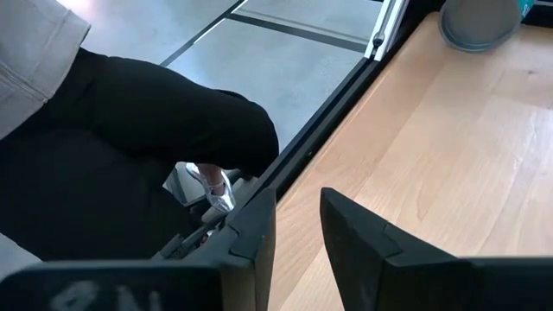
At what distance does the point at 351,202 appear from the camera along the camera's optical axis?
0.09 metres

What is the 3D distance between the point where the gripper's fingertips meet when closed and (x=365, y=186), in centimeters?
12.1

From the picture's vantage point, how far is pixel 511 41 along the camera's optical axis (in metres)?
0.27

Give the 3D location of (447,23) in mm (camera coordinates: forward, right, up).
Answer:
(285, 178, 137)

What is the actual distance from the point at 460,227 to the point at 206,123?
441 mm

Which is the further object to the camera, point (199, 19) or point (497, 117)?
point (199, 19)

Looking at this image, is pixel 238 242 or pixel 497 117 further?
pixel 497 117

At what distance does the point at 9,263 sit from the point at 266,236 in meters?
1.57

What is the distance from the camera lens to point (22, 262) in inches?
43.81

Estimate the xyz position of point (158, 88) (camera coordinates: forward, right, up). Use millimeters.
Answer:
(495, -211, 120)

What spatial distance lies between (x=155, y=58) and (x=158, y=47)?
0.383 feet

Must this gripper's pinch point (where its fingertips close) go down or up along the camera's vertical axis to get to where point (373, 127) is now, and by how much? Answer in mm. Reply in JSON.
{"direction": "up", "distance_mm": 43}

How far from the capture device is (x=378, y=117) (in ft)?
0.82

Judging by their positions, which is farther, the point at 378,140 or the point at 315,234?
the point at 378,140

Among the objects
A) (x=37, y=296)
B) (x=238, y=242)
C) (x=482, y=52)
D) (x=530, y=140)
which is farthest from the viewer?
(x=482, y=52)

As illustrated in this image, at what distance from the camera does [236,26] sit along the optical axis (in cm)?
173.8

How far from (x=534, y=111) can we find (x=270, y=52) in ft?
4.66

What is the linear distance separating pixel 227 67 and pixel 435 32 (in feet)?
4.40

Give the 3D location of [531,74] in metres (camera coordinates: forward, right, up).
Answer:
(0.238, 0.222, 0.070)

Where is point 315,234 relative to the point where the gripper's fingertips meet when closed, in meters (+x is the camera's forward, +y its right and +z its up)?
(0.093, 0.019, -0.039)

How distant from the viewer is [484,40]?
0.27m

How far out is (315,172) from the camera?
0.761 ft

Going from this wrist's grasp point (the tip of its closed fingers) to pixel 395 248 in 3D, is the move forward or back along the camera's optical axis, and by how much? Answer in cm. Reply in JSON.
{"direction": "back", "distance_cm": 4.9}

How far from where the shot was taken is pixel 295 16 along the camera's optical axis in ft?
5.43

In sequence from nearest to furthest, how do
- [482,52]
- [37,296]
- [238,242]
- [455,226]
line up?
[37,296] < [238,242] < [455,226] < [482,52]

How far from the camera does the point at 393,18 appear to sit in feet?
0.92

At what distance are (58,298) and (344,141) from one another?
23.0 cm
